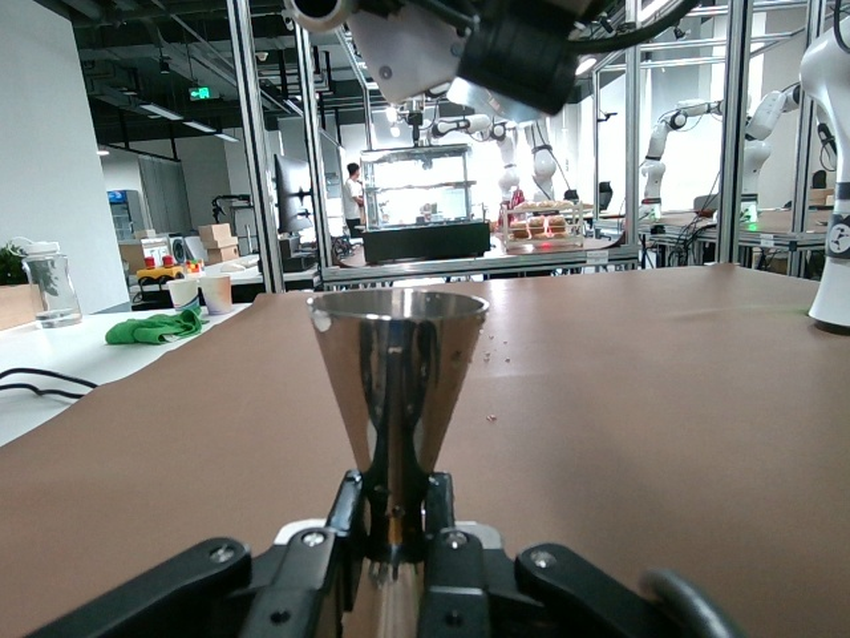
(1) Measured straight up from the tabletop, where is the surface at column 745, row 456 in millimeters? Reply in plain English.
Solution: Its height is 0 mm.
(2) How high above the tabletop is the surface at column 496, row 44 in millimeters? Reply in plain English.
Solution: Its height is 266 mm.
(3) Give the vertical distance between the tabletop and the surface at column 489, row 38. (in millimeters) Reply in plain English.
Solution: It's 269 mm up.
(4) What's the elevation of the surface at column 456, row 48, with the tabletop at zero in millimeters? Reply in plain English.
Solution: It's 271 mm up.
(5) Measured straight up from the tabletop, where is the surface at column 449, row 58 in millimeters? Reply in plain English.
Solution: It's 267 mm up.
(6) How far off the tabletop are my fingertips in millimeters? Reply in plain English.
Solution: The drop is 98 mm.
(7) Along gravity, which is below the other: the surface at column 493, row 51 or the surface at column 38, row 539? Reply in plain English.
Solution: It's the surface at column 38, row 539.
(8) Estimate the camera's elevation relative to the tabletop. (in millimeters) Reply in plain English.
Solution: It's 193 mm up.
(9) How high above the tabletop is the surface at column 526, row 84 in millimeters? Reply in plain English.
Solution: It's 248 mm up.
